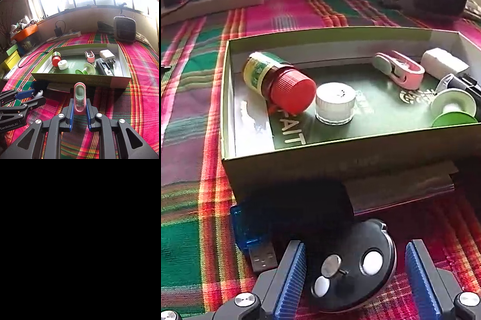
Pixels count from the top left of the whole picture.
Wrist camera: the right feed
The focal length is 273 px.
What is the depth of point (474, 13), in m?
0.439
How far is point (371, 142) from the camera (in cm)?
13.3
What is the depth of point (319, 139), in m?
0.174
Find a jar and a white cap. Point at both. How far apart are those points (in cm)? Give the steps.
Jar: at (277, 82), depth ≈ 16.9 cm
White cap: at (336, 102), depth ≈ 17.1 cm
Difference in the image plane ≈ 4.2 cm
Depth difference = 17.1 - 16.9 = 0.2 cm
Total distance = √(difference in the image plane² + depth difference²) = √(4.2² + 0.2²) = 4.2 cm
